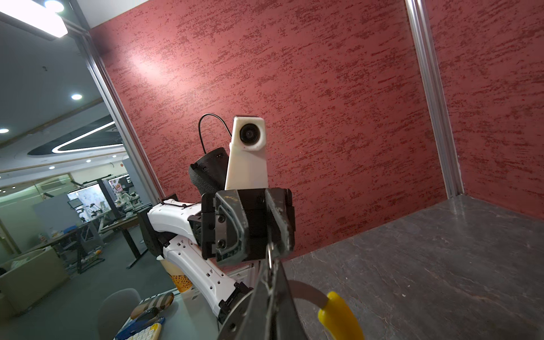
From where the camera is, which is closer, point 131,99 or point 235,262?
point 235,262

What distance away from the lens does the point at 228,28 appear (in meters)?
0.621

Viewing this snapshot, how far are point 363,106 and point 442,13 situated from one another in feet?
0.980

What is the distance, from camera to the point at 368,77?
0.648 meters

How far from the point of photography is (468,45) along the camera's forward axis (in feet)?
1.679

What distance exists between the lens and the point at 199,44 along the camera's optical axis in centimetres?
62.9

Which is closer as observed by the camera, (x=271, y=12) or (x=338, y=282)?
(x=338, y=282)

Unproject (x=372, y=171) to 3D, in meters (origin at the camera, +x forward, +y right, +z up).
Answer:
(0.701, 0.380, -0.023)

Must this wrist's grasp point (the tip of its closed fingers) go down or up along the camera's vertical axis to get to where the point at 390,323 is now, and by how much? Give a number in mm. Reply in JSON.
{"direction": "down", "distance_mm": 258}

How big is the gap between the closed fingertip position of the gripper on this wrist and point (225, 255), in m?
0.082

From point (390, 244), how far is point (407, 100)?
17.93 inches

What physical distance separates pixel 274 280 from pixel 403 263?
594 mm

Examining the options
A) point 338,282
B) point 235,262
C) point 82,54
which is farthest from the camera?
point 82,54

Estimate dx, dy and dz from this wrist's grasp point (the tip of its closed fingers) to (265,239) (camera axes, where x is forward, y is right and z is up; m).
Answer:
(0.103, -0.002, -0.022)

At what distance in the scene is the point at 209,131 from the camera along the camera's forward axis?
0.676m

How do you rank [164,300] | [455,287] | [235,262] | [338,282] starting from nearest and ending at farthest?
[235,262]
[455,287]
[338,282]
[164,300]

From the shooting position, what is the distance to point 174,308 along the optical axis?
68.4 centimetres

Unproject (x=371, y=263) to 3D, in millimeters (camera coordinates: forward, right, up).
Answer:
(546, 295, -264)

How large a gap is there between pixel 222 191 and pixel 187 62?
0.613m

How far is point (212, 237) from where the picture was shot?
0.205 metres

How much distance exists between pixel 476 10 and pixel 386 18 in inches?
8.59

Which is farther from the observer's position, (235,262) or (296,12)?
(296,12)

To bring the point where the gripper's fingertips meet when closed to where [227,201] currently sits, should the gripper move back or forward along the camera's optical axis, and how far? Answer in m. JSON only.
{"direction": "forward", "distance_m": 0.070}

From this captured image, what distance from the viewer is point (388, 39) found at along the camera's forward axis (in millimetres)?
629

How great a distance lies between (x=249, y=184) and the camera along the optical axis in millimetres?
214

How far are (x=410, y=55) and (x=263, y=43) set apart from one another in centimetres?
49.3

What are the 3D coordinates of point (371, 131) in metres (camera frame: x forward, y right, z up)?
(0.678, 0.365, 0.111)
